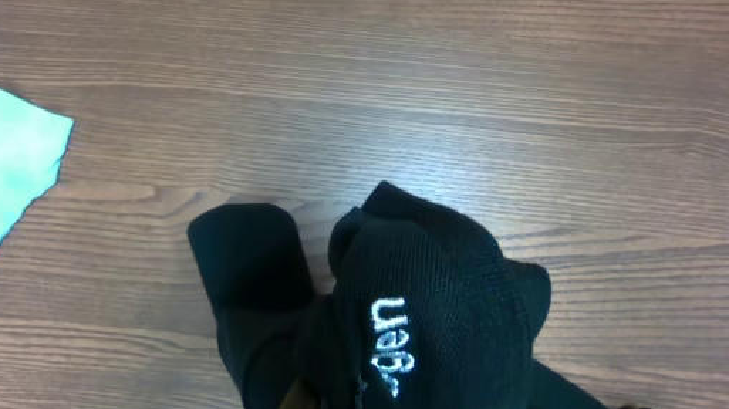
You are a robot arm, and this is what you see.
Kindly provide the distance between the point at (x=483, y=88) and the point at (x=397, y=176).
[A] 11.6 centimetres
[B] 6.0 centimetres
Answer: [A] 11.6 centimetres
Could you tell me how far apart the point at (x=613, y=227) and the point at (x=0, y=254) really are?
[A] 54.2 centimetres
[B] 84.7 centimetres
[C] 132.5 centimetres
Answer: [A] 54.2 centimetres
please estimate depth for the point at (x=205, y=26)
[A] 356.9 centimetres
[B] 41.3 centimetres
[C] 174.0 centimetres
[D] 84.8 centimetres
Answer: [B] 41.3 centimetres
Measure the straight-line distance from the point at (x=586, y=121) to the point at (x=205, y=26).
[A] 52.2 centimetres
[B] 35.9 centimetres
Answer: [B] 35.9 centimetres
